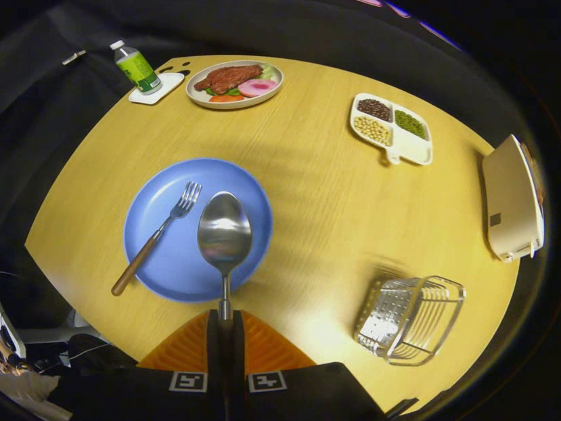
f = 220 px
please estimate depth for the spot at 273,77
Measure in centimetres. Estimated at 40.7 centimetres.
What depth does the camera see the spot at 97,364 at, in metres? That's 0.369 metres.
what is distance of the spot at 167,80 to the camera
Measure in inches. It's about 17.1 inches away.
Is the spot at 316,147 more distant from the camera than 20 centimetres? Yes
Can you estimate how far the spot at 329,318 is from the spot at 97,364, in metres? Just about 0.807 metres.
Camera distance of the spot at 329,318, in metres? Roughly 0.227 metres.
